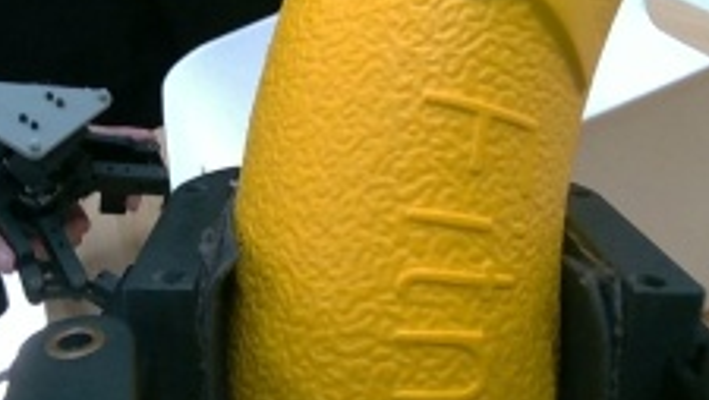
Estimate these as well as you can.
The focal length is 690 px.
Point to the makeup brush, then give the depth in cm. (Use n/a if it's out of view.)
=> n/a
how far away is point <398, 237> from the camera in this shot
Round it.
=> 7 cm
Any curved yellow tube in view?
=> yes
